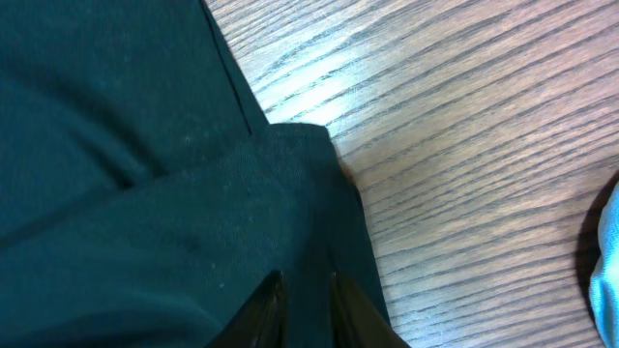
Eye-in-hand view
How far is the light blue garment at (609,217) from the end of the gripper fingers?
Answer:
14.9 cm
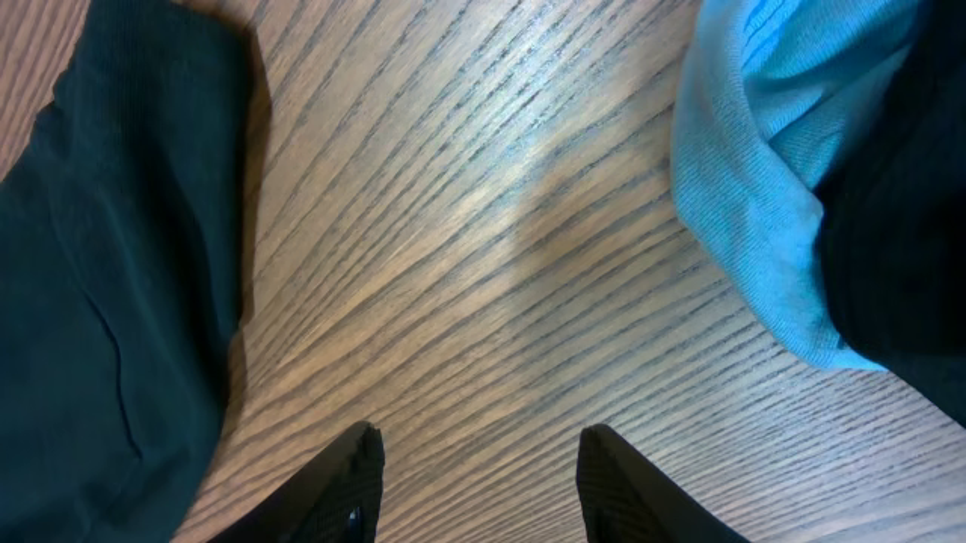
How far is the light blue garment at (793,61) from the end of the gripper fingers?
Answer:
10.7 cm
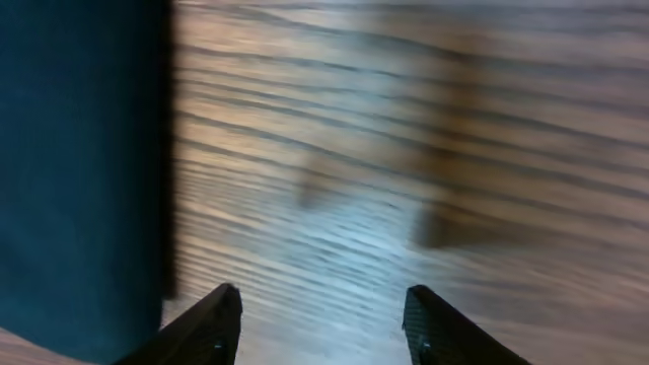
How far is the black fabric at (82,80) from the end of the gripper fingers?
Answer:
10.2 cm
